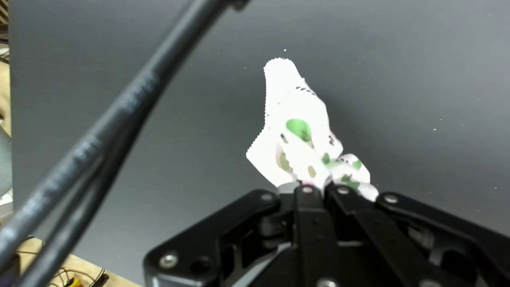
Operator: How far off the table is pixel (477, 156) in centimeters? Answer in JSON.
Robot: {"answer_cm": 0.0}
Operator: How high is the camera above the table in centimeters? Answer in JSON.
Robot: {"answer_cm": 36.4}
